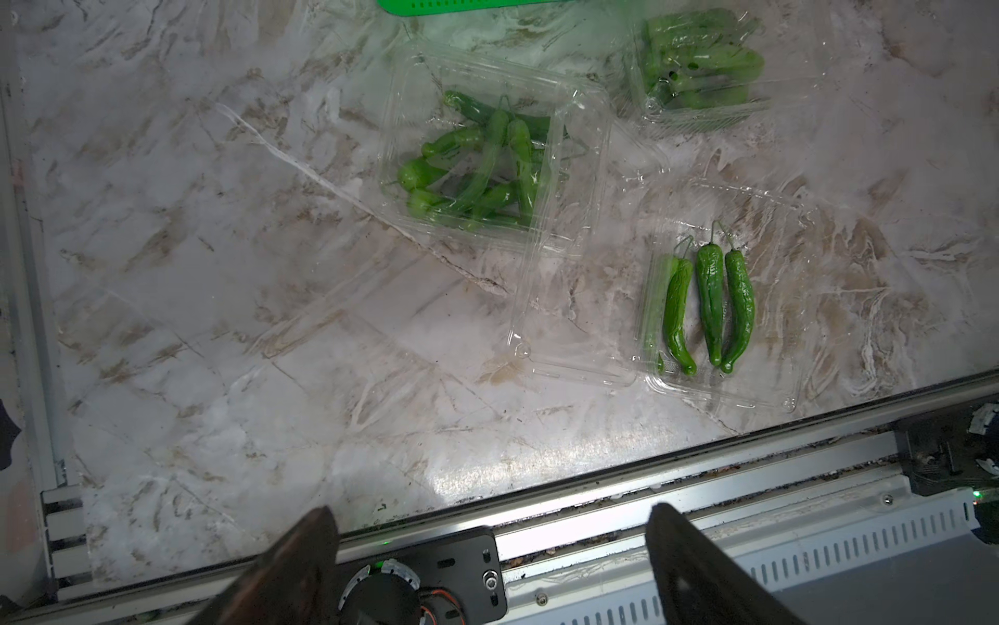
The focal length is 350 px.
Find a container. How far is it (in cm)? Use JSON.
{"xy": [435, 70], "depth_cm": 32.3}
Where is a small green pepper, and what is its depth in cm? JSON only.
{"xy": [740, 287], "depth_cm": 31.9}
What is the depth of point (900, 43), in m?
0.373
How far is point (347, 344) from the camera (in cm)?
30.5
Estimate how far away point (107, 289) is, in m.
0.289
